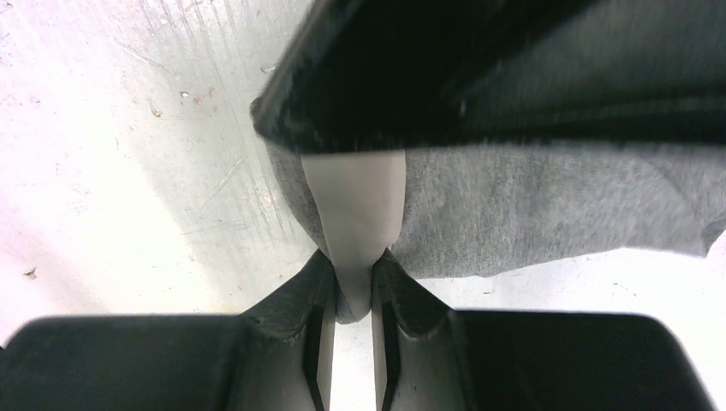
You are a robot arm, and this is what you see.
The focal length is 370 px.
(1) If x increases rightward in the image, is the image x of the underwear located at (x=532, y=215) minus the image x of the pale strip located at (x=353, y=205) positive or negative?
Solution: positive
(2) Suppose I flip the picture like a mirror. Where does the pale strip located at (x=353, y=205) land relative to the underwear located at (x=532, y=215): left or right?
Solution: right
